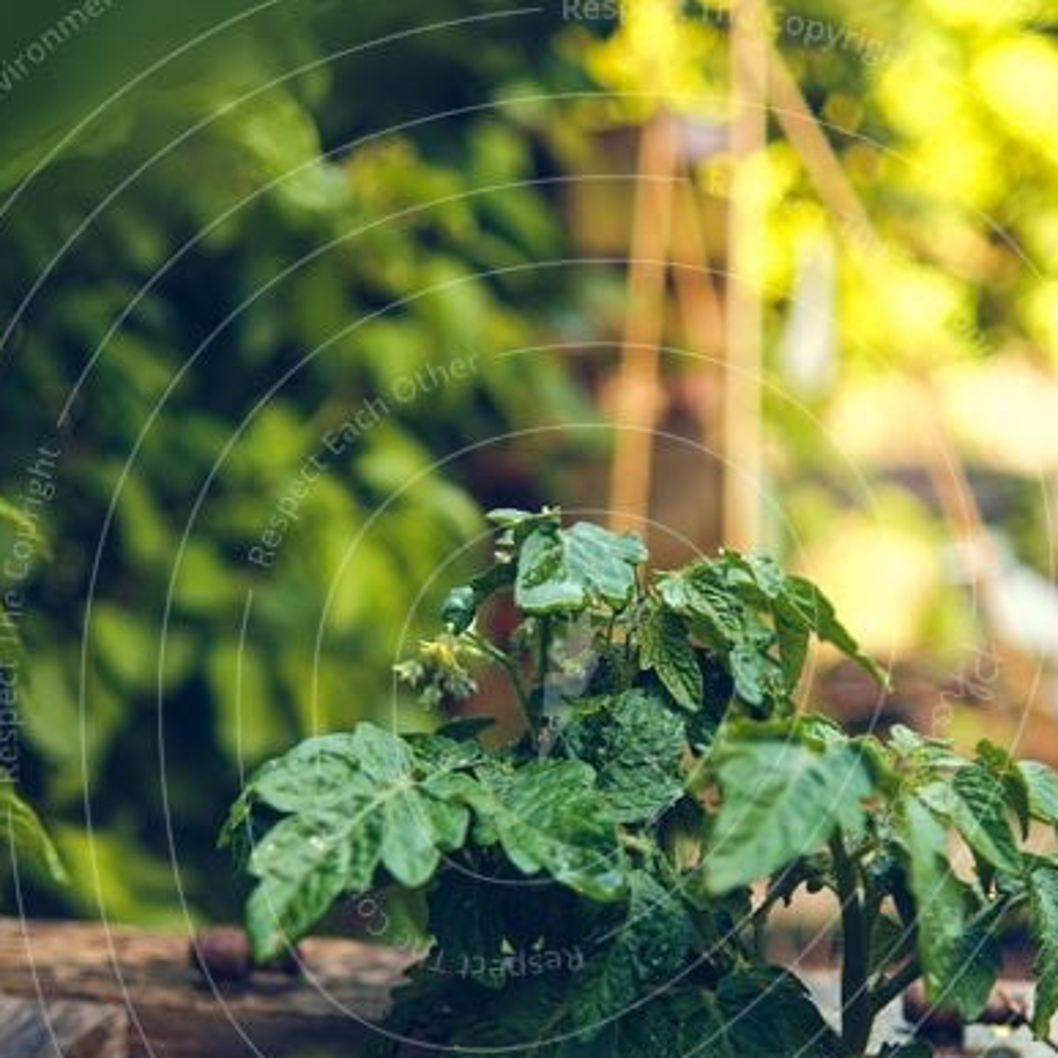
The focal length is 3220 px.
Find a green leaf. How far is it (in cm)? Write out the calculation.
Pixel: (348, 824)
Edge pixels: (247, 906), (468, 744)
Size in pixels = sqrt((468 - 247)^2 + (906 - 744)^2) = 274 px
Actual size: about 10.7 cm
Depth = focal length * actual size / size in pixels = 3220 * 10.7 / 274 = 125.7 cm
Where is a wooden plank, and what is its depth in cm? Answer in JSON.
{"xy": [168, 991], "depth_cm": 163.8}
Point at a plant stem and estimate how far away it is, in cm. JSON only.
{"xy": [851, 955], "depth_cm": 138.5}
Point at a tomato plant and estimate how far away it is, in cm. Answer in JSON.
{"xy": [668, 865], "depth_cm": 136.4}
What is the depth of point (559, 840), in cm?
127.5
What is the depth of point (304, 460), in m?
2.15
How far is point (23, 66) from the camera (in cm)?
158.4
